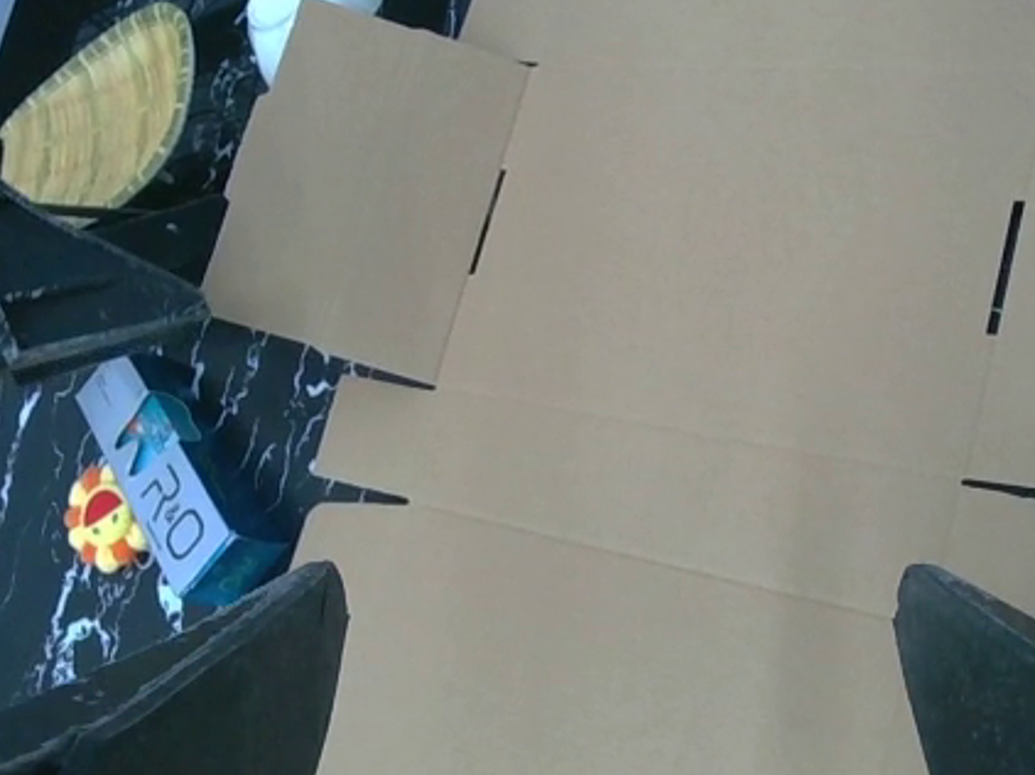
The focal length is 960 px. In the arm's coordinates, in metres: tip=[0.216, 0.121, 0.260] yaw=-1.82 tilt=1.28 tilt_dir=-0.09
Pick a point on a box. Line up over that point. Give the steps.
Box: at (217, 548)
Spot straight below the gripper: (935, 727)
Gap right in the picture ≈ -0.343 m
Gap up in the picture ≈ 0.103 m
Picture right, in the arm's axes = (cos(yaw), sin(yaw)) = (cos(-1.82), sin(-1.82)) = (-0.247, -0.969)
Picture up, in the arm's axes = (-sin(yaw), cos(yaw)) = (0.969, -0.247)
Move = gap right * picture right + gap up * picture up = -0.343 * (-0.247, -0.969) + 0.103 * (0.969, -0.247) = (0.185, 0.307) m
New position = tip + move = (0.216, 0.121) + (0.185, 0.307) = (0.401, 0.428) m
Distance to move = sqrt(0.185^2 + 0.307^2) = 0.358 m
Lined up before the move (within 0.02 m)? 0.358 >= 0.02, so no
